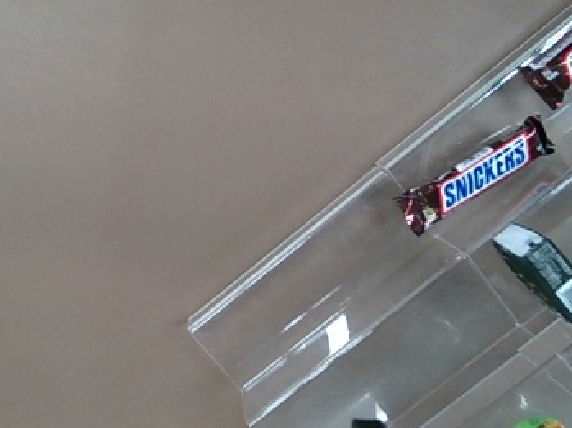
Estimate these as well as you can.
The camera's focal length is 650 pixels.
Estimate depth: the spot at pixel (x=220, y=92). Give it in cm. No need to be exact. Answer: 58 cm
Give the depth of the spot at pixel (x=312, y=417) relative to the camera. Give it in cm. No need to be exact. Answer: 62 cm
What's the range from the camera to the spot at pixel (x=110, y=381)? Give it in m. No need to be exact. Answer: 0.61 m
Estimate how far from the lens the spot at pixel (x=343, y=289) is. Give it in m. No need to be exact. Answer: 0.61 m
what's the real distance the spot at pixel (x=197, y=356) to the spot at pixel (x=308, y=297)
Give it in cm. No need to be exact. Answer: 12 cm
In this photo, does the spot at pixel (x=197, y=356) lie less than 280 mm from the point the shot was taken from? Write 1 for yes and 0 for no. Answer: 0
